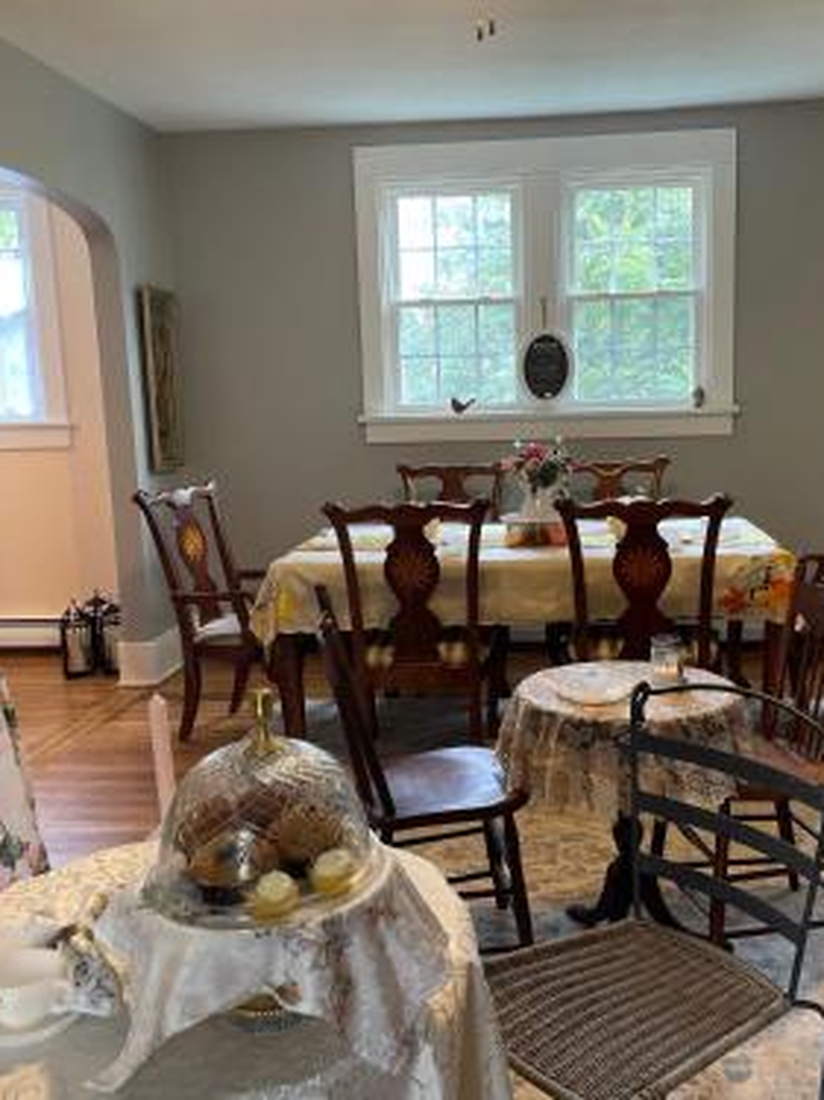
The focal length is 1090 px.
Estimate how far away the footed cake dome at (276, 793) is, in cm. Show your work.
Edge pixels: (328, 751), (170, 917)
True span ~ 26.0 cm
Apparent span = sqrt((328 - 170)**2 + (917 - 751)**2) = 229 px
Distance = focal length * true span / apparent span = 1090 * 26.0 / 229 = 123.8 cm
